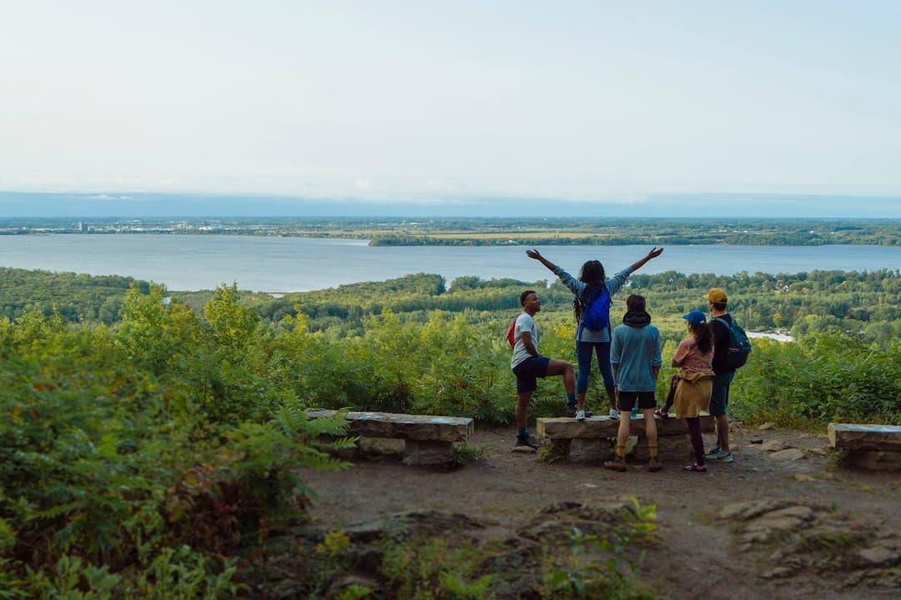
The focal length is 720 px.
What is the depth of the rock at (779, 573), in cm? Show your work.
Edge pixels: (762, 574), (793, 571)
True span: about 22.2 cm
Span in pixels = sqrt((793 - 762)^2 + (574 - 571)^2) = 31 px
Depth = focal length * true span / span in pixels = 720 * 22.2 / 31 = 515.6 cm
